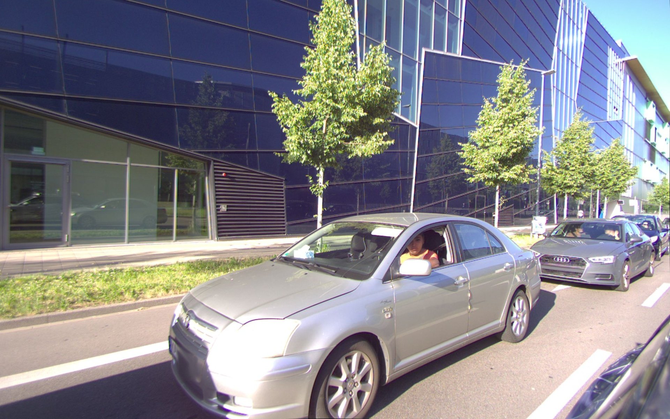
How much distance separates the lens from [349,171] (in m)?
15.4

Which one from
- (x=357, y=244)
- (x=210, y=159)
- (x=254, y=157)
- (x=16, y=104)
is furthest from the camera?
(x=254, y=157)

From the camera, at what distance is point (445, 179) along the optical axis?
20.4 meters

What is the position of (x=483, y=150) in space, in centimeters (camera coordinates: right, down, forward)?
(688, -237, 1554)

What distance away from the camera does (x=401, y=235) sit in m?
3.09

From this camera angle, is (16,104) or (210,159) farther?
(210,159)

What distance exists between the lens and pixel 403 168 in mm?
17823

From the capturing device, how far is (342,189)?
15.2m

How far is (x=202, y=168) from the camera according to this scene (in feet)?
38.1

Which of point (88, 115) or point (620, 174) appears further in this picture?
point (620, 174)

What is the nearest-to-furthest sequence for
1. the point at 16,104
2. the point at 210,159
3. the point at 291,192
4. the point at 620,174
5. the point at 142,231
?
the point at 16,104, the point at 210,159, the point at 291,192, the point at 142,231, the point at 620,174

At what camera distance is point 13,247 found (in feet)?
28.3

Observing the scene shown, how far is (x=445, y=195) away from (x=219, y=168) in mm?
13593

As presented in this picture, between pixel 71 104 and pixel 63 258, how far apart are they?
3.95 metres

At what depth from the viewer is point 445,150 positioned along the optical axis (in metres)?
20.2

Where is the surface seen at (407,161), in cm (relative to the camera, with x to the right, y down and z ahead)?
(401, -219, 1804)

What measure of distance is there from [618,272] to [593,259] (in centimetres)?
44

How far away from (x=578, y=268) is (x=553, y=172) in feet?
60.1

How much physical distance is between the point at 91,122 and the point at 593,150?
82.0 ft

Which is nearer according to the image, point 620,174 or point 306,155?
point 306,155

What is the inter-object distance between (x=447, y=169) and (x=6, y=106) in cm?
1908

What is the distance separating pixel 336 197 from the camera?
1496cm

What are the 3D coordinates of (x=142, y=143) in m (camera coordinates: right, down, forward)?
(-5.65, -1.80, 10.41)
